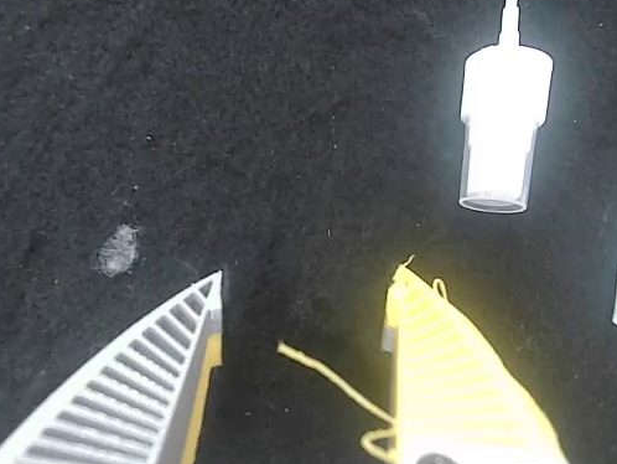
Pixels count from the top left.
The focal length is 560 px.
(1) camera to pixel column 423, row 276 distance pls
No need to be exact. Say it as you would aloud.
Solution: one hundred fifty-five millimetres
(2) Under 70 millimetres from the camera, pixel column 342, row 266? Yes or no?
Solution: no
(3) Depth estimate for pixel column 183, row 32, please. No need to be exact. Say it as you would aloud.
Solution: one hundred forty-nine millimetres
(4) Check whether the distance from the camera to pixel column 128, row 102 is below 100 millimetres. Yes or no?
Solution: no
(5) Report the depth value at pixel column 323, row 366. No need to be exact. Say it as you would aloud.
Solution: one hundred forty-five millimetres
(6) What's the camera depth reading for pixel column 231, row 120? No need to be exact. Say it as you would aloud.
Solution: one hundred forty-nine millimetres
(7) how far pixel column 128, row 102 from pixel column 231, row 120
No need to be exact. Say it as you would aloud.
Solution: twenty-seven millimetres
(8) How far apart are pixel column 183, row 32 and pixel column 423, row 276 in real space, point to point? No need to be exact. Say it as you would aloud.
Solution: ninety-two millimetres
